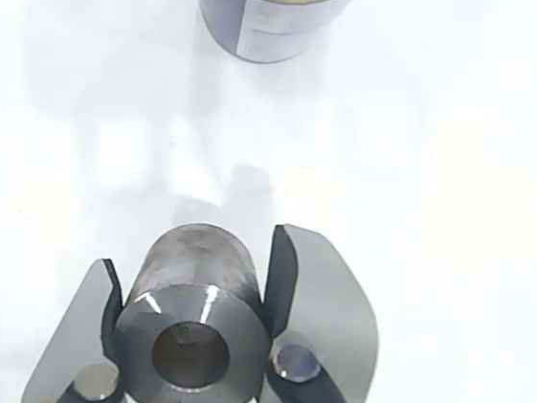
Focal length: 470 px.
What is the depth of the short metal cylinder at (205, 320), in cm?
10.1
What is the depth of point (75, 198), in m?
0.174
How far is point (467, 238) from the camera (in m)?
0.170
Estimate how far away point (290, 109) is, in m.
0.161
